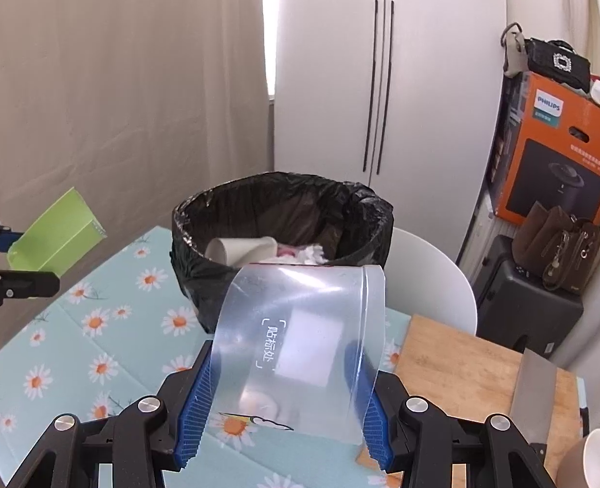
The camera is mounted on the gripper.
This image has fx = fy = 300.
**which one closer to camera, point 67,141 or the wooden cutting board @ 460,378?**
The wooden cutting board @ 460,378

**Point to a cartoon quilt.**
I'd need a view that shows the cartoon quilt, and this one doesn't.

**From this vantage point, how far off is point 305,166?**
About 56.5 in

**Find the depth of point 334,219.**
About 17.3 in

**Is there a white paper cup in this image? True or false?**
True

